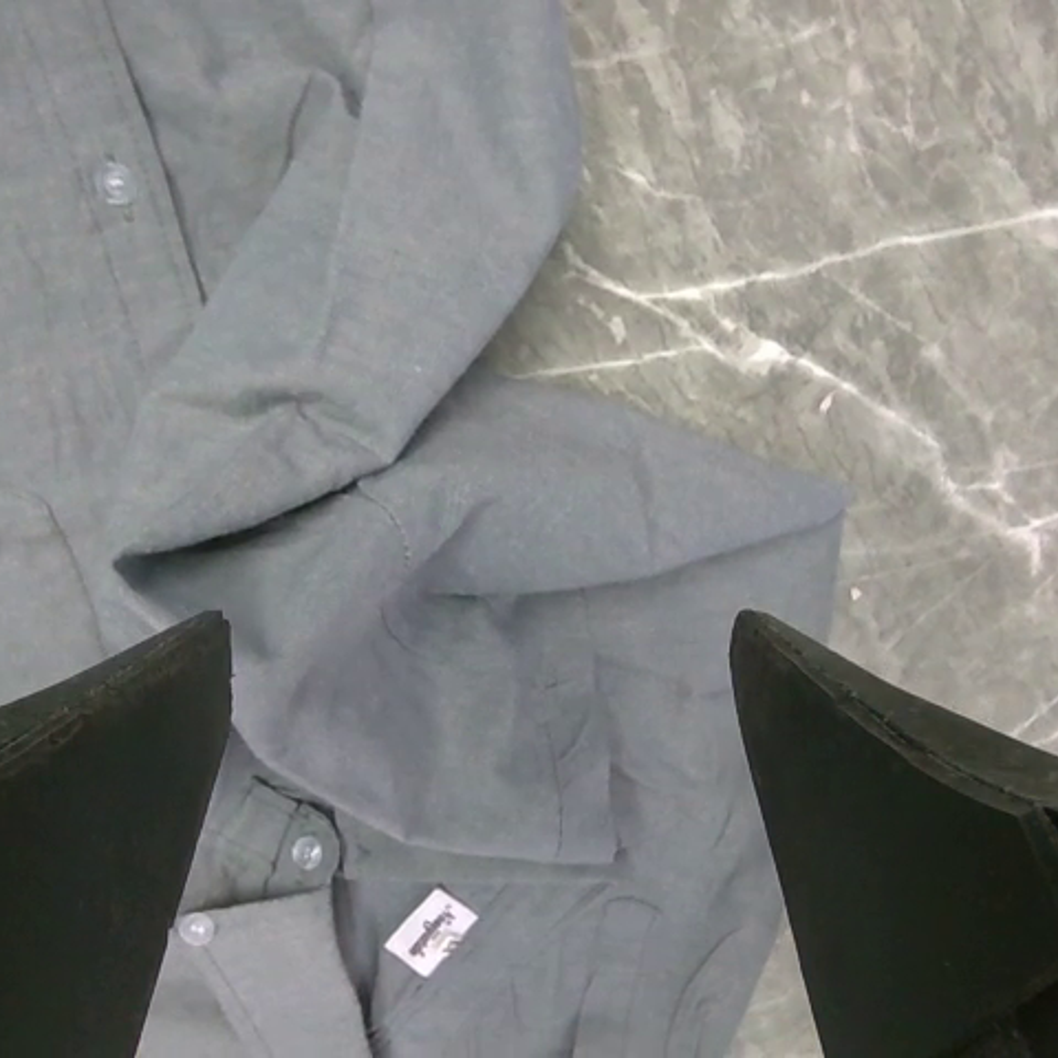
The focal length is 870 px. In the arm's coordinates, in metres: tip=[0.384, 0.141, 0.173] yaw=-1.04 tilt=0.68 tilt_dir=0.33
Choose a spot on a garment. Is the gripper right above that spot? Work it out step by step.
Garment: pixel (153, 274)
Spot straight below the gripper: (443, 529)
Offset right in the image: about -0.085 m
Offset up in the image: about 0.071 m
Image right, in the arm's axes = (cos(yaw), sin(yaw)) = (cos(-1.04), sin(-1.04)) = (0.506, -0.862)
Image up, in the arm's axes = (-sin(yaw), cos(yaw)) = (0.862, 0.506)
Move = offset right * image right + offset up * image up = -0.085 * (0.506, -0.862) + 0.071 * (0.862, 0.506) = (0.018, 0.109) m
New position = tip + move = (0.384, 0.141) + (0.018, 0.109) = (0.402, 0.250) m
Length of the move = sqrt(0.018^2 + 0.109^2) = 0.110 m
Lined up (within 0.02 m)? 0.110 >= 0.02, so no
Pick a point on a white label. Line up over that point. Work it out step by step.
White label: pixel (428, 937)
Spot straight below the gripper: (443, 529)
Offset right in the image: about -0.004 m
Offset up in the image: about -0.181 m
Image right, in the arm's axes = (cos(yaw), sin(yaw)) = (cos(-1.04), sin(-1.04)) = (0.506, -0.862)
Image up, in the arm's axes = (-sin(yaw), cos(yaw)) = (0.862, 0.506)
Move = offset right * image right + offset up * image up = -0.004 * (0.506, -0.862) + (-0.181) * (0.862, 0.506) = (-0.158, -0.088) m
New position = tip + move = (0.384, 0.141) + (-0.158, -0.088) = (0.226, 0.053) m
Length of the move = sqrt((-0.158)^2 + (-0.088)^2) = 0.181 m
Already lined up (within 0.02 m)? 0.181 >= 0.02, so no
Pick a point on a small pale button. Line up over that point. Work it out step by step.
Small pale button: pixel (197, 926)
Spot straight below the gripper: (443, 529)
Offset right in the image: about -0.085 m
Offset up in the image: about -0.148 m
Image right, in the arm's axes = (cos(yaw), sin(yaw)) = (cos(-1.04), sin(-1.04)) = (0.506, -0.862)
Image up, in the arm's axes = (-sin(yaw), cos(yaw)) = (0.862, 0.506)
Move = offset right * image right + offset up * image up = -0.085 * (0.506, -0.862) + (-0.148) * (0.862, 0.506) = (-0.171, -0.002) m
New position = tip + move = (0.384, 0.141) + (-0.171, -0.002) = (0.213, 0.139) m
Length of the move = sqrt((-0.171)^2 + (-0.002)^2) = 0.171 m
Already lined up (within 0.02 m)? 0.171 >= 0.02, so no
